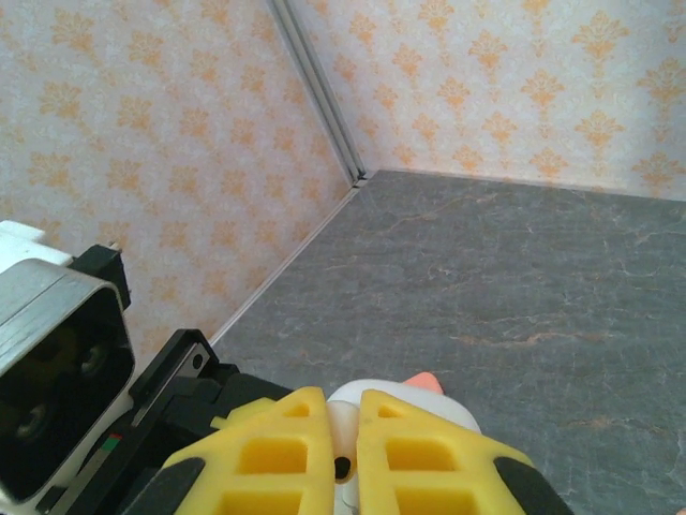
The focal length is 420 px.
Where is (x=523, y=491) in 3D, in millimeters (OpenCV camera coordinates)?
(23, 32, 55)

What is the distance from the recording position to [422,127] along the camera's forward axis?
30.33 inches

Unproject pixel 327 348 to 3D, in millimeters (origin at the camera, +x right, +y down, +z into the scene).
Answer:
(-29, 136, 607)

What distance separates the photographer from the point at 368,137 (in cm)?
88.7

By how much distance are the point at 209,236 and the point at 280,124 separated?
0.257m

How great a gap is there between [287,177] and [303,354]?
393 mm

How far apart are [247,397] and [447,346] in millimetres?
429

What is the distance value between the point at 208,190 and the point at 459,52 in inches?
18.50

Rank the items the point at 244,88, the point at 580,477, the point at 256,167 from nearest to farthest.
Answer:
1. the point at 580,477
2. the point at 244,88
3. the point at 256,167

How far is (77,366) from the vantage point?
0.328 feet

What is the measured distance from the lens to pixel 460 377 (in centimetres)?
49.7

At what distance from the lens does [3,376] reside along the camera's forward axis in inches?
3.19

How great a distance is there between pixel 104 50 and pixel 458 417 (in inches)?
27.05

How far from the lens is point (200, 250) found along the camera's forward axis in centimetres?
75.5

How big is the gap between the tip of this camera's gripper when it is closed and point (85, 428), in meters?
0.072

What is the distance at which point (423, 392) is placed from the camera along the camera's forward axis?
116 mm

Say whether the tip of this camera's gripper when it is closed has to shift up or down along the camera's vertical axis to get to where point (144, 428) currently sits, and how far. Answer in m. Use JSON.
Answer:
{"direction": "down", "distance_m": 0.020}

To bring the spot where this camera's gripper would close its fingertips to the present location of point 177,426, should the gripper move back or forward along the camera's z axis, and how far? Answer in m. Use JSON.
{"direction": "forward", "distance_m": 0.039}

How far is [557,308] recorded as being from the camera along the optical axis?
0.511 m

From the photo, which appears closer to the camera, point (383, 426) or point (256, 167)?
point (383, 426)

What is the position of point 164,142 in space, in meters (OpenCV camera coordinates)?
(-0.294, -0.180, 0.671)

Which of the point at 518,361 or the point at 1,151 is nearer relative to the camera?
the point at 518,361

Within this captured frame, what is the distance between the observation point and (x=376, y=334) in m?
0.592

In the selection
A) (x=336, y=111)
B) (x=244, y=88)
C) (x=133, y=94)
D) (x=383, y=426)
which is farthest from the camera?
(x=336, y=111)

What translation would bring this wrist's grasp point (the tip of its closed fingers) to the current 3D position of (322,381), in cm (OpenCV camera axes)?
(-3.5, 13.8, 47.7)

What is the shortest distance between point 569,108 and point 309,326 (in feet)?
1.613

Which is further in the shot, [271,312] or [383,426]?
[271,312]
